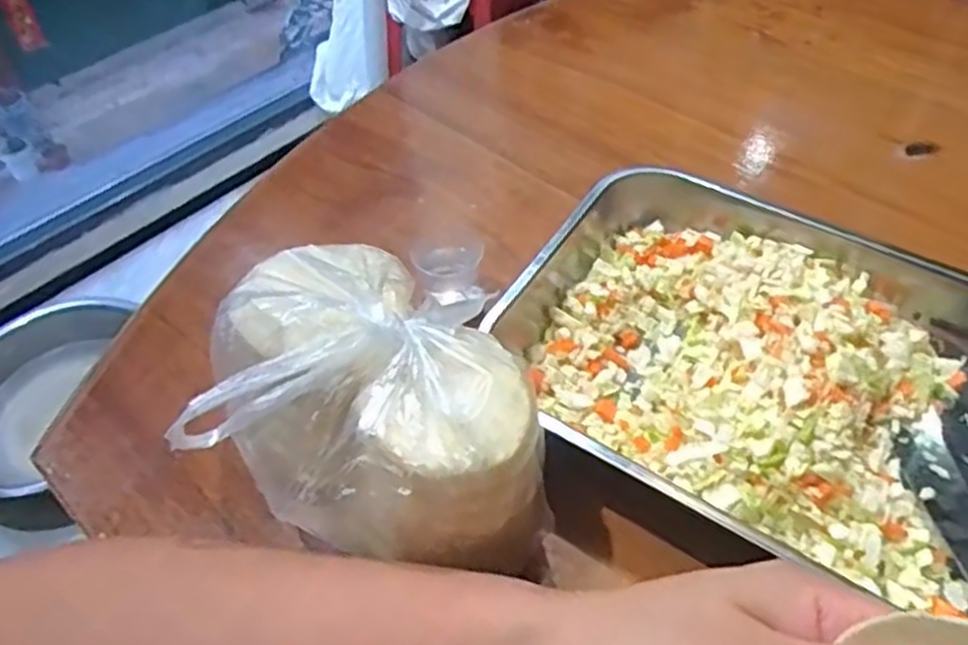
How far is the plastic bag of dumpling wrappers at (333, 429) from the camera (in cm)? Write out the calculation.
Edge pixels: (165, 434), (543, 434)
Physical span: about 15.2 cm
Span in pixels = 543 - 165 = 378 px
Focal length: about 750 px
Depth = focal length * physical span / span in pixels = 750 * 15.2 / 378 = 30.2 cm
